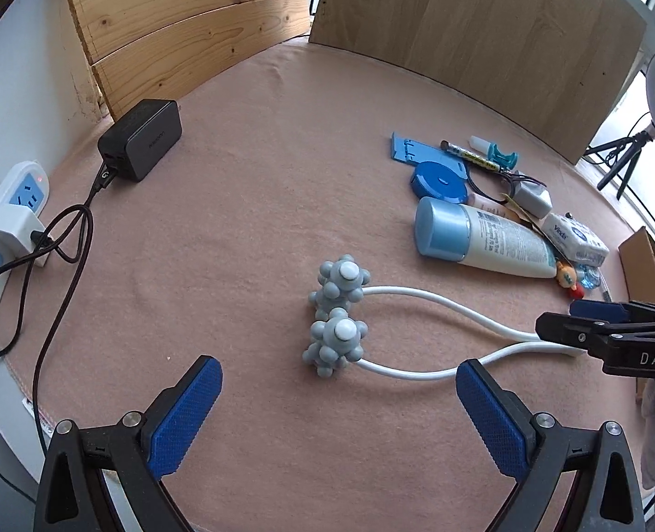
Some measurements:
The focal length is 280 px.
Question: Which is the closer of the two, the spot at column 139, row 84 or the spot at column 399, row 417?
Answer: spot at column 399, row 417

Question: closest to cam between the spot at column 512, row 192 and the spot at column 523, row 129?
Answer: spot at column 512, row 192

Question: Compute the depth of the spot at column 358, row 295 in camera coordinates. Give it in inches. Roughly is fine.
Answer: 5

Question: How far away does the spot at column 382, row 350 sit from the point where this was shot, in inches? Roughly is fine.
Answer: 6

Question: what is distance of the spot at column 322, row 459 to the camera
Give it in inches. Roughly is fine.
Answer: 5

